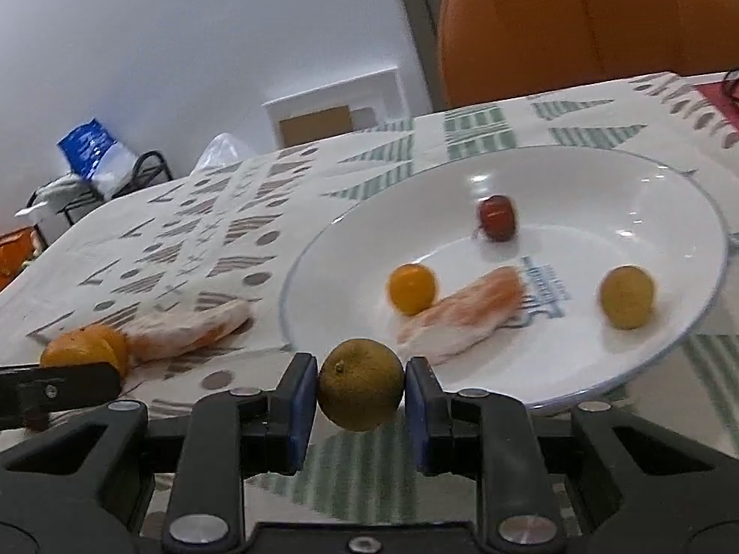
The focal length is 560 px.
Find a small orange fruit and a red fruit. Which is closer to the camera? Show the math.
Small orange fruit: at (413, 284), depth ≈ 26.7 cm
Red fruit: at (496, 214), depth ≈ 29.9 cm
Comparison: 26.7 < 29.9
Closer to the camera: small orange fruit
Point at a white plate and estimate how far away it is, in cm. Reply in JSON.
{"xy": [592, 210], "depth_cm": 28.7}
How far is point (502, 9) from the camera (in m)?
0.711
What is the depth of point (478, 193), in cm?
32.7
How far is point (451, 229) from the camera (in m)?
0.323
